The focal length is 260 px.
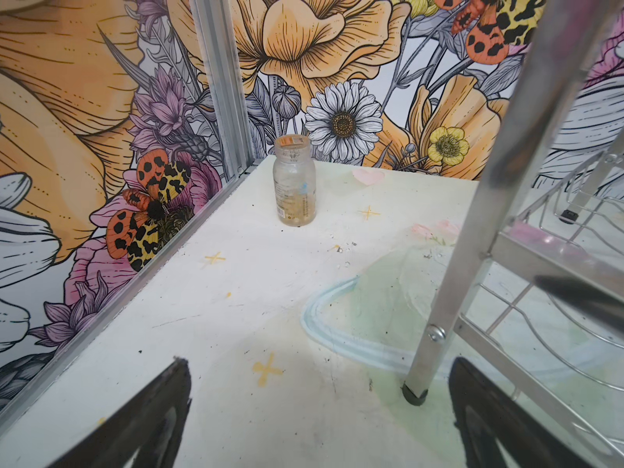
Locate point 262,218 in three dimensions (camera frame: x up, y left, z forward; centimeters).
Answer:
(1.9, 6.4, 34.3)

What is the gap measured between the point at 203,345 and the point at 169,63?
297 millimetres

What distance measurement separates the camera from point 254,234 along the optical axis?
0.320 meters

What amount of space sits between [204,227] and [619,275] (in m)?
0.348

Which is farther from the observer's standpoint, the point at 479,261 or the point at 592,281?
the point at 479,261

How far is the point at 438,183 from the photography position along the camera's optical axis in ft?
1.259

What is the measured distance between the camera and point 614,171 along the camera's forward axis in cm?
33.4

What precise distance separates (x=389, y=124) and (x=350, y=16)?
13.8 cm

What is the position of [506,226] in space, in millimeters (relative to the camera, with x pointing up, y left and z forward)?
(2, -66, 86)

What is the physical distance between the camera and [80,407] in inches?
7.61

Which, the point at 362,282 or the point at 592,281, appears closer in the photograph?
the point at 592,281

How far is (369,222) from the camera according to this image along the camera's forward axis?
0.321m

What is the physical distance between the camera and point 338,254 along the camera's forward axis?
285 mm

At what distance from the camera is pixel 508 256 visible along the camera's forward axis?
87 millimetres

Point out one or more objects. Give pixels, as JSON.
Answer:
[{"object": "small clear bottle", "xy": [295, 181]}]

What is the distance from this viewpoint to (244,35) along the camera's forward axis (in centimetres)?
36.2

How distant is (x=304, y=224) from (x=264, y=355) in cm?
15.3

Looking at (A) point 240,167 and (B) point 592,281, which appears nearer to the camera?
(B) point 592,281
